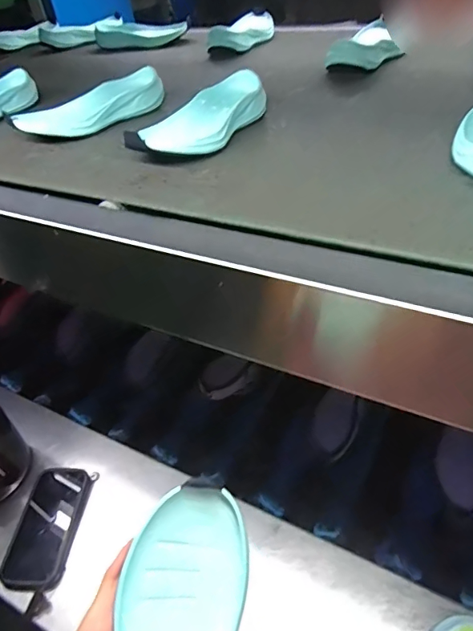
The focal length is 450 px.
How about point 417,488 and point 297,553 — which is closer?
point 297,553

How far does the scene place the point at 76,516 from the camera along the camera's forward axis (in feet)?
2.070

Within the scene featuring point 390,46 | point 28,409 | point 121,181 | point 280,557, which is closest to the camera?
point 121,181

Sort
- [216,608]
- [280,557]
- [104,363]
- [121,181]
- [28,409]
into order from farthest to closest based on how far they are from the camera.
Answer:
1. [104,363]
2. [28,409]
3. [280,557]
4. [121,181]
5. [216,608]

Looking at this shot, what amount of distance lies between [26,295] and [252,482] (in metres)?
0.696

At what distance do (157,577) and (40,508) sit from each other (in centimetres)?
42.0

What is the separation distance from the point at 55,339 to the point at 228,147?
67.1cm

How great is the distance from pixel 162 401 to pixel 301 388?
0.846 ft

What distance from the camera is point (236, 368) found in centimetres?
76.1

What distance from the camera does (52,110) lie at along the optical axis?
0.576 meters

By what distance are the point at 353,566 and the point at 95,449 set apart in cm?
41.8

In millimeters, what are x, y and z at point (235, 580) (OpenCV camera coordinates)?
(-1, 175, 298)

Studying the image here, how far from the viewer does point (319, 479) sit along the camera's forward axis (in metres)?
0.694

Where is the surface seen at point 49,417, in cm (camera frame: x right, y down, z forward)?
(-32.6, 17.7, 78.2)

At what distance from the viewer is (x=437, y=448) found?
644 mm

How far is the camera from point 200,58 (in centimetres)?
79.7

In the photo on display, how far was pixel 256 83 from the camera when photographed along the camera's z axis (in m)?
0.522

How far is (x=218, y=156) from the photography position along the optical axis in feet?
1.531

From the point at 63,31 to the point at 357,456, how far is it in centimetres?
108.0

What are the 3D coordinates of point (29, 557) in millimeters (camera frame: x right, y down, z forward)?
(-272, 318, 590)

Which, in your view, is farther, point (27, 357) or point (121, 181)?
point (27, 357)

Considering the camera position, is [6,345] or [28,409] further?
[6,345]

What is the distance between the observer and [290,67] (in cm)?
68.6
